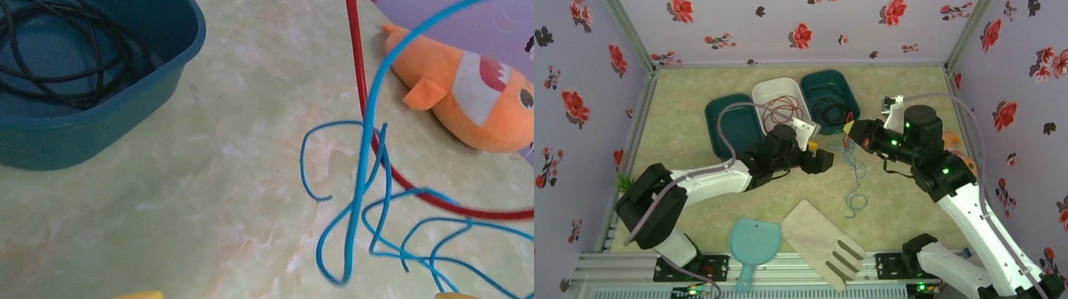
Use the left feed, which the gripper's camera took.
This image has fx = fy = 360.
Operator: What's the lateral misalignment of the orange plush fish at 469,93 relative to the jaws?
[A] left: 17.8 centimeters
[B] right: 17.8 centimeters
Robot: B
Operator: Measured only along the gripper's pointing direction, how far away from the fingertips is the orange plush fish at 469,93?
[A] 122.3 centimeters
[B] 61.5 centimeters
[C] 243.3 centimeters
[D] 30.9 centimeters
Robot: D
